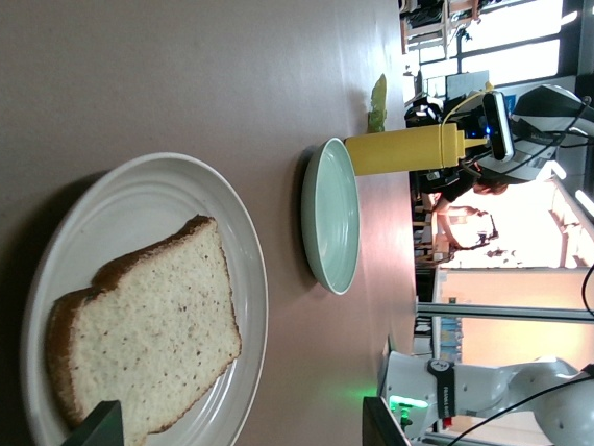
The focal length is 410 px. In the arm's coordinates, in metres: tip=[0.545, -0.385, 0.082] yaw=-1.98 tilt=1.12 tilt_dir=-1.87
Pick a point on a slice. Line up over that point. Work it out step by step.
Slice: at (146, 339)
Spot straight below the gripper: (116, 385)
Gap right in the image ≈ 0.020 m
Gap up in the image ≈ 0.019 m
Image right, in the arm's axes = (cos(yaw), sin(yaw)) = (cos(-1.98), sin(-1.98)) = (-0.398, -0.917)
Image up, in the arm's axes = (-sin(yaw), cos(yaw)) = (0.917, -0.398)
Move = gap right * image right + gap up * image up = 0.020 * (-0.398, -0.917) + 0.019 * (0.917, -0.398) = (0.009, -0.026) m
Target = tip + move = (0.545, -0.385) + (0.009, -0.026) = (0.554, -0.411) m
Length of the move = sqrt(0.009^2 + (-0.026)^2) = 0.028 m
Lined up to begin with (within 0.02 m)? 0.028 >= 0.02, so no
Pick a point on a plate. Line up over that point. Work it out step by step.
Plate: at (328, 211)
Spot straight below the gripper: (116, 385)
Gap right in the image ≈ 0.392 m
Gap up in the image ≈ 0.124 m
Image right, in the arm's axes = (cos(yaw), sin(yaw)) = (cos(-1.98), sin(-1.98)) = (-0.398, -0.917)
Image up, in the arm's axes = (-sin(yaw), cos(yaw)) = (0.917, -0.398)
Move = gap right * image right + gap up * image up = 0.392 * (-0.398, -0.917) + 0.124 * (0.917, -0.398) = (-0.042, -0.409) m
Target = tip + move = (0.545, -0.385) + (-0.042, -0.409) = (0.503, -0.794) m
Length of the move = sqrt((-0.042)^2 + (-0.409)^2) = 0.411 m
Lined up to begin with (within 0.02 m)? 0.411 >= 0.02, so no
